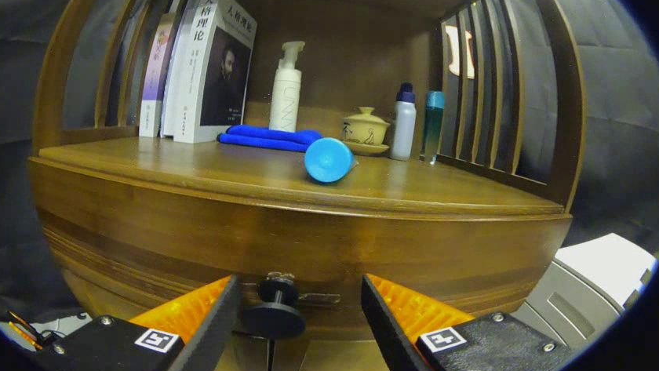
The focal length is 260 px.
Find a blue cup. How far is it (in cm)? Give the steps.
Pixel: (329, 159)
Edge pixels: (306, 170), (349, 149)
Size in the image = √((349 − 306)² + (170 − 149)²) = 48 px
Real size ≈ 3.3 cm
Depth = focal length × real size / size in the image = 260 × 3.3 / 48 = 17.9 cm
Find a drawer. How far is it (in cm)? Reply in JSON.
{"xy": [293, 256], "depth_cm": 14.8}
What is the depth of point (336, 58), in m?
0.472
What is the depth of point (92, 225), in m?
0.153
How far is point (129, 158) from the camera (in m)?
0.181
